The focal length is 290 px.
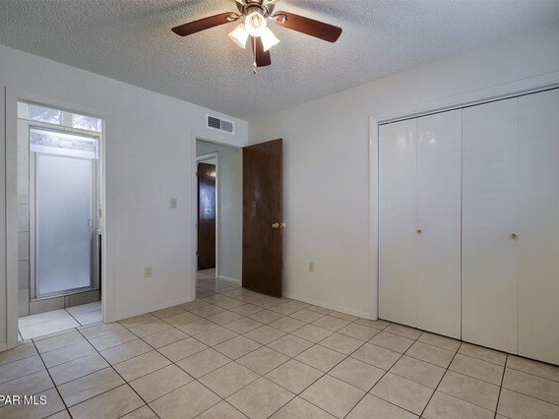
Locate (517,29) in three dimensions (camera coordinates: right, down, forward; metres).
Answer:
(1.79, -1.35, 2.07)

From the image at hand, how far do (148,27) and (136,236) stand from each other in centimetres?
205

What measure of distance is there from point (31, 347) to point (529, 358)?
13.2 ft

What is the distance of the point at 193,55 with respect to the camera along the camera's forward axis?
252 cm

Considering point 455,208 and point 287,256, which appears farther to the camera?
point 287,256

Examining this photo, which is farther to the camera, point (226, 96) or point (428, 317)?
point (226, 96)

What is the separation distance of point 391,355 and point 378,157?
189cm

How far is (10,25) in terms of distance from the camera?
2.18 metres

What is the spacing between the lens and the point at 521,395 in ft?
5.68

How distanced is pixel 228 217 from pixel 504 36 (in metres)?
3.98

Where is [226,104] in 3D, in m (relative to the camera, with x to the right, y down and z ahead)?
(-0.66, -1.34, 3.68)

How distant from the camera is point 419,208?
2.70 meters

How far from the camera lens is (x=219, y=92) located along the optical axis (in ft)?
10.9

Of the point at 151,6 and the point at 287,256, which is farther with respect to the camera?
the point at 287,256

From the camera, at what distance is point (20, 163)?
3184 millimetres

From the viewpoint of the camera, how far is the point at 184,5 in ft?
6.33

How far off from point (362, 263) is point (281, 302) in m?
1.21

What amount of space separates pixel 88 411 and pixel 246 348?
1.09 metres

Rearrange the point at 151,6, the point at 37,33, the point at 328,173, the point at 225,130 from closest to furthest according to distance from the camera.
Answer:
the point at 151,6
the point at 37,33
the point at 328,173
the point at 225,130

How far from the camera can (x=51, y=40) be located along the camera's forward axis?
2.37 metres

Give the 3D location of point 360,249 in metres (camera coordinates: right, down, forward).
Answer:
(0.88, 0.43, 3.06)

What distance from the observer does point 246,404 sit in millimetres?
1721

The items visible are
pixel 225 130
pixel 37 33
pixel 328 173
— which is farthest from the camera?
pixel 225 130
